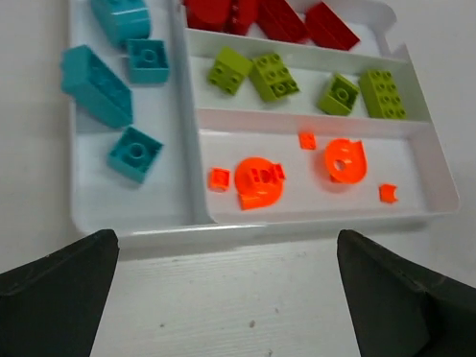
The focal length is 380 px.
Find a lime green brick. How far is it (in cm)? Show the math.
Position in the image: (380, 93)
Edge pixels: (364, 102), (397, 91)
Apparent size = √((397 − 364)² + (102 − 91)²) = 35 px
Real size ≈ 3.9 cm
Depth = focal length × real size / apparent size = 380 × 3.9 / 35 = 42.3 cm
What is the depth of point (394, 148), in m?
0.41
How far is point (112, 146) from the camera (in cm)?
30.4
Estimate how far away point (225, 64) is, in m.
0.33
